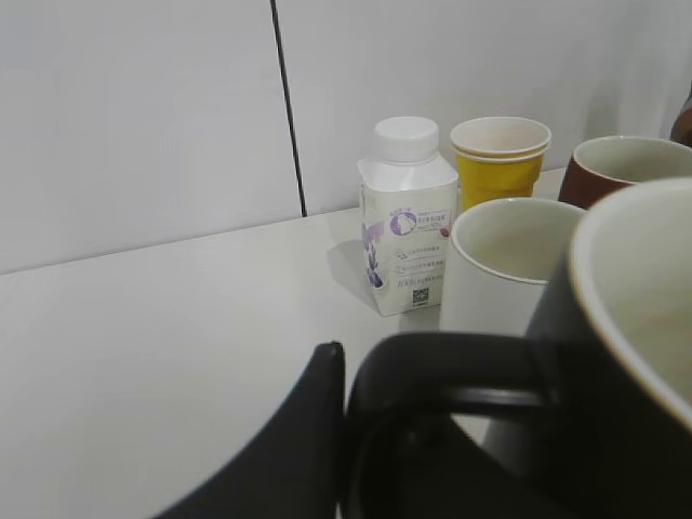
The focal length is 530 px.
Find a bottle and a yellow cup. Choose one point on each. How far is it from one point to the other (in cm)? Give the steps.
Bottle: pixel (409, 184), depth ≈ 31.0 cm
Yellow cup: pixel (501, 150), depth ≈ 36.6 cm
Difference across the image ≈ 7.5 cm
Depth difference = 36.6 - 31.0 = 5.6 cm
Straight-line distance = sqrt(difference across the image^2 + depth difference^2) = sqrt(7.5^2 + 5.6^2) = 9.4 cm
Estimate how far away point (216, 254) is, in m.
0.437
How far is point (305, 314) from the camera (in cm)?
36.1
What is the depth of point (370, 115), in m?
0.457
